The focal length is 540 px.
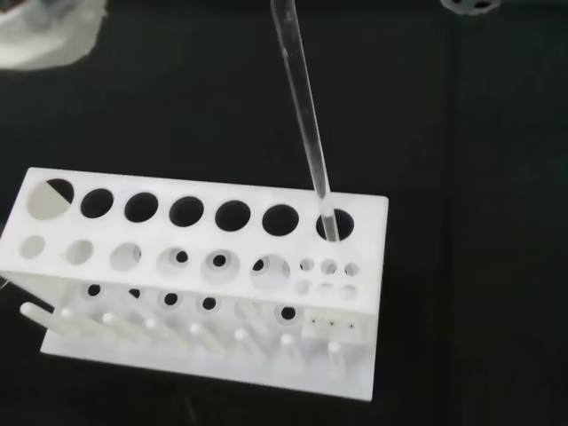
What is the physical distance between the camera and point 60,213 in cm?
38.6

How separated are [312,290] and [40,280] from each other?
193 millimetres

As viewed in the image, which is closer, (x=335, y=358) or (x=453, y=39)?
(x=335, y=358)

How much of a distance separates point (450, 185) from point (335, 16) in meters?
0.198

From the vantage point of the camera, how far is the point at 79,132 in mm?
475

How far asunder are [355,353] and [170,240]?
143mm

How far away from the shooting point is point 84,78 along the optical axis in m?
0.502

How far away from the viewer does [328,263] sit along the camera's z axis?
305 mm

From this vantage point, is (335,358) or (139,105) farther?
(139,105)

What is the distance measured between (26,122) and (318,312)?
0.340m

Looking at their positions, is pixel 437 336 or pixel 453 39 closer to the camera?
pixel 437 336

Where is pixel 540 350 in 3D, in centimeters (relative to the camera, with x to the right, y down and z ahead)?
(16.2, 8.7, 34.9)

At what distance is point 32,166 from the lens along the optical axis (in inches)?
18.33

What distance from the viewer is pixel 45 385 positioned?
38.2cm

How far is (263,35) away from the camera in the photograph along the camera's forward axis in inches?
19.57

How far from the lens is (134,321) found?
1.249ft

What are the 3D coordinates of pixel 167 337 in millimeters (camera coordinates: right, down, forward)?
(-74, 77, 338)

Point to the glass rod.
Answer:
[306, 124]
